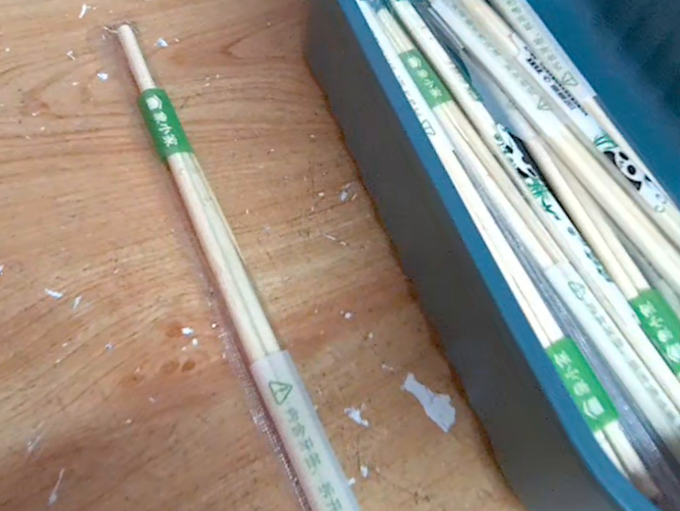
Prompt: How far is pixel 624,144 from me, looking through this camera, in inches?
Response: 10.5 in

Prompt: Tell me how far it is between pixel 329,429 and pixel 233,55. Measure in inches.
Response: 5.4 in

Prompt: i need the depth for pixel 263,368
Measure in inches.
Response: 8.2 in

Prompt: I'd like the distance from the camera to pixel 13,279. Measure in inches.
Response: 8.2 in

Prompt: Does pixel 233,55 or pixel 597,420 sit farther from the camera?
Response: pixel 233,55

